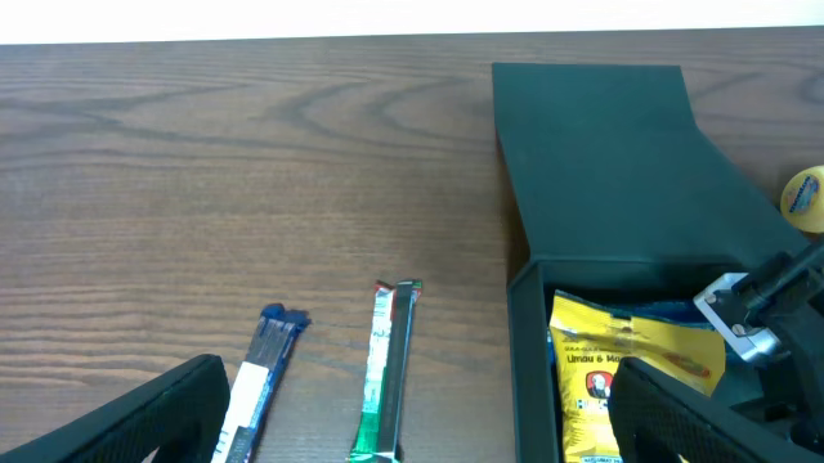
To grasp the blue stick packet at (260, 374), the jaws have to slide left.
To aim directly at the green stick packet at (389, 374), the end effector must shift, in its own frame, down.
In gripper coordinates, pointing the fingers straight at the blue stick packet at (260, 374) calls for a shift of 11.4 centimeters left and 15.8 centimeters down.
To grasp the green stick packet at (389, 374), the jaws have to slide left.
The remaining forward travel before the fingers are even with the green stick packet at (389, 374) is 16.1 centimeters.
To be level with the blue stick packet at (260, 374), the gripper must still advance 15.9 centimeters.
